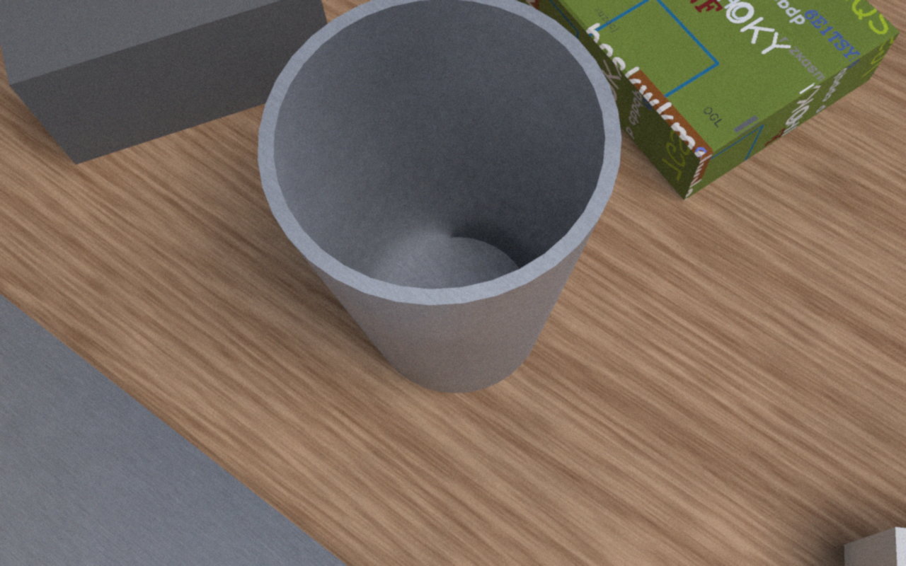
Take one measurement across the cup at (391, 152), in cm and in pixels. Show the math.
Physical size ≈ 6.7 cm
Edge pixels: (271, 91), (582, 250)
Apparent size = sqrt((582 - 271)^2 + (250 - 91)^2) = 349 px
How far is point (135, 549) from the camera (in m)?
1.005
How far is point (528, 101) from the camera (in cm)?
20.9
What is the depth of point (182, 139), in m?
0.293
